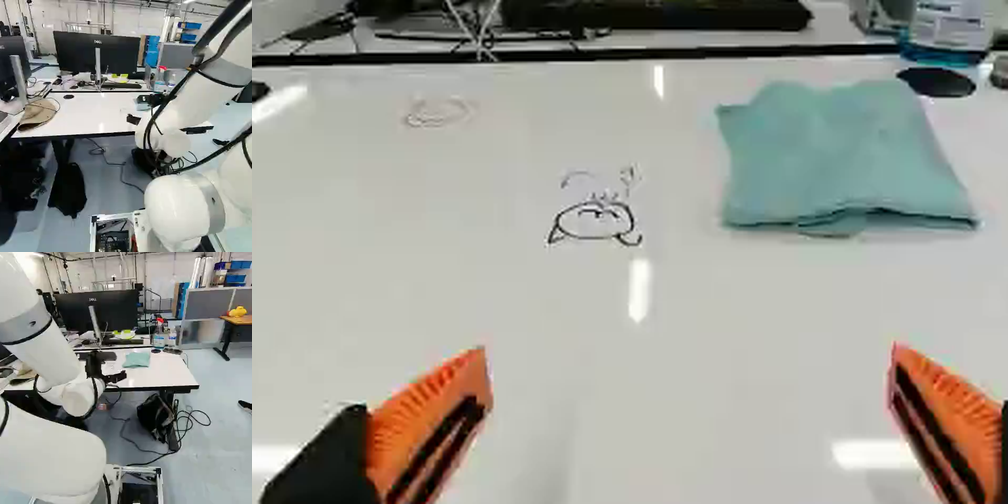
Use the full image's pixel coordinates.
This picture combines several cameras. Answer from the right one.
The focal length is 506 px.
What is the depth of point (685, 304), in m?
0.324
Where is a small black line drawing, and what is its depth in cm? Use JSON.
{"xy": [595, 219], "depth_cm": 39.3}
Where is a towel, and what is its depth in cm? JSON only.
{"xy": [837, 157], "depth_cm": 41.8}
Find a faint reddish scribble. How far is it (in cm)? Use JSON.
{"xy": [439, 115], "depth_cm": 54.1}
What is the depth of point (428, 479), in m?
0.141
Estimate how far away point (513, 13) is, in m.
0.717
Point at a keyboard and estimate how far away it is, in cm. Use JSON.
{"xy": [676, 13], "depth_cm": 72.5}
